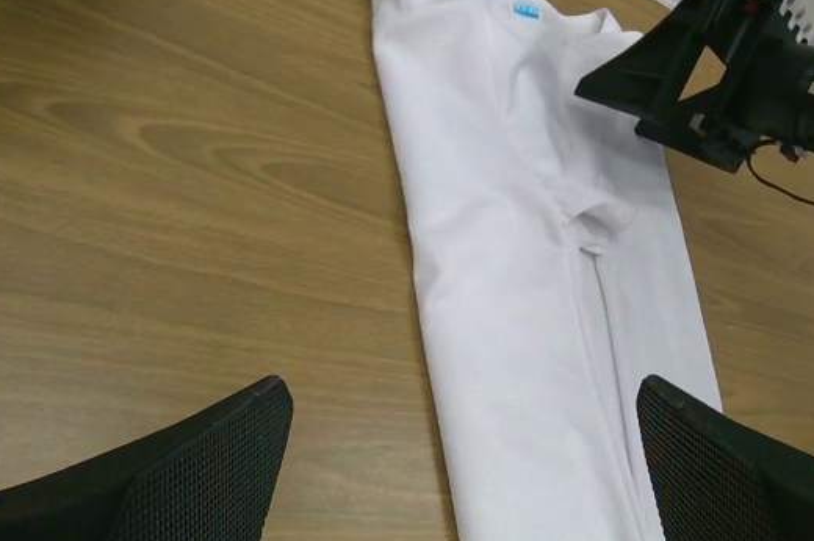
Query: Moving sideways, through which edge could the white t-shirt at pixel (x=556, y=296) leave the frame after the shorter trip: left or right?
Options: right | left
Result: right
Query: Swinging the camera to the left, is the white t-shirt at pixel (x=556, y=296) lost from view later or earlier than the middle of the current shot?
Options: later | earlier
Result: earlier
